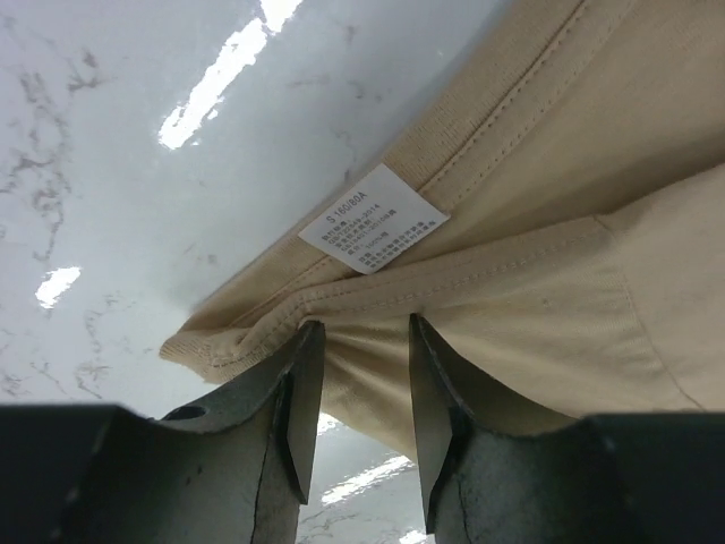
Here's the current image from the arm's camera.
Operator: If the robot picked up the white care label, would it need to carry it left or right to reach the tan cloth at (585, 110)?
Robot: Right
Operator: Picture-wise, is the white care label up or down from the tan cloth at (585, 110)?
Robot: Down
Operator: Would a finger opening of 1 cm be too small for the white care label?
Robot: Yes
